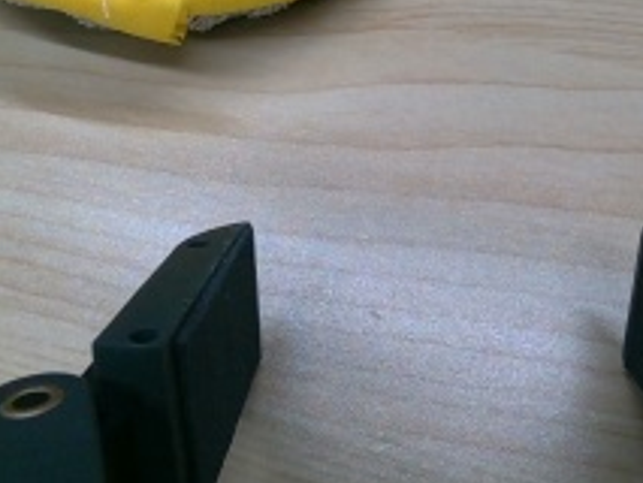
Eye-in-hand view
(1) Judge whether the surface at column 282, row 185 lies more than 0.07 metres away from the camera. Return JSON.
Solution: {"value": true}
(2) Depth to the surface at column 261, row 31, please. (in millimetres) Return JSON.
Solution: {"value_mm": 146}
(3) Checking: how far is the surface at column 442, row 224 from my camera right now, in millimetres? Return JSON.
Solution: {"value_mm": 119}
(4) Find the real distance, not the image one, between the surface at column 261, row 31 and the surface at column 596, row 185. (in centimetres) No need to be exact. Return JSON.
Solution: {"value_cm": 8}
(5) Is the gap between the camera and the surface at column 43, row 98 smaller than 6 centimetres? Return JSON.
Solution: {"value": false}
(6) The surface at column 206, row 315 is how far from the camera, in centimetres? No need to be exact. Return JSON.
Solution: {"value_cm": 7}
